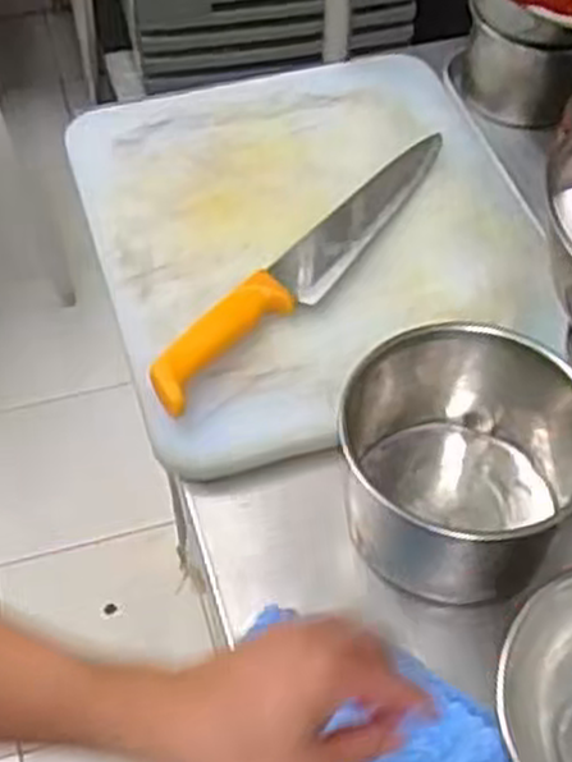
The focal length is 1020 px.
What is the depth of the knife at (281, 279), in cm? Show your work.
Edges: (153, 389), (437, 157)
Real span parallel to the image plane ≈ 28.1 cm
Span in the image = sqrt((437 - 153)^2 + (389 - 157)^2) = 367 px
Depth = focal length * real span / span in the image = 1020 * 28.1 / 367 = 78.1 cm
